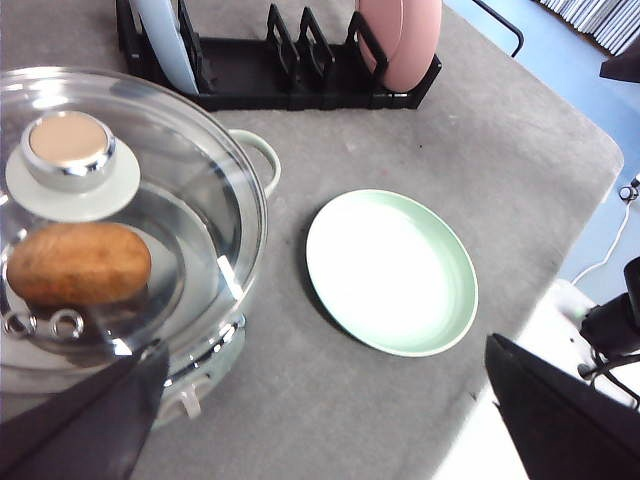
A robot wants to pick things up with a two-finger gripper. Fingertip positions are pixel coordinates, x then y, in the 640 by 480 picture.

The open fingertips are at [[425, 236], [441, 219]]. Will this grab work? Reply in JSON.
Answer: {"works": true}

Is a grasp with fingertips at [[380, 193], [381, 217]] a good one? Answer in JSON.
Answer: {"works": true}

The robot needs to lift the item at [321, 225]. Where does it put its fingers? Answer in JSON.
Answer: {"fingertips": [[423, 238], [439, 215]]}

